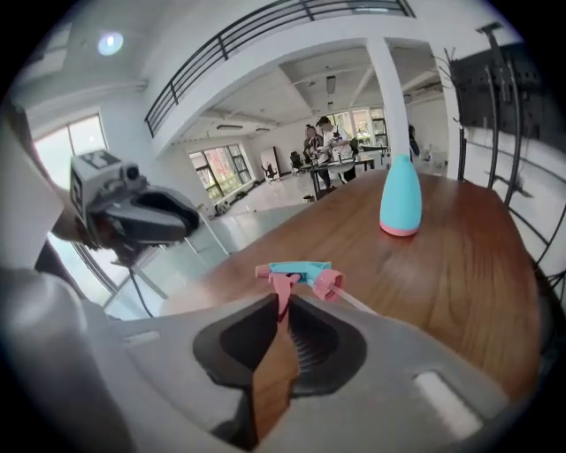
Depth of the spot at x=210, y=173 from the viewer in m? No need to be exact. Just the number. 4.7
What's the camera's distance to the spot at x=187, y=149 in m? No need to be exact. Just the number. 3.5
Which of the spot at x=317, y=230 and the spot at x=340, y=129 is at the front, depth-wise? spot at x=317, y=230
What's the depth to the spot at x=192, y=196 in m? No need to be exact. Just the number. 3.7
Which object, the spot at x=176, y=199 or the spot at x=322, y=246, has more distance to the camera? spot at x=322, y=246
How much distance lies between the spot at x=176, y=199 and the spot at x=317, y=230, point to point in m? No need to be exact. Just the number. 0.3
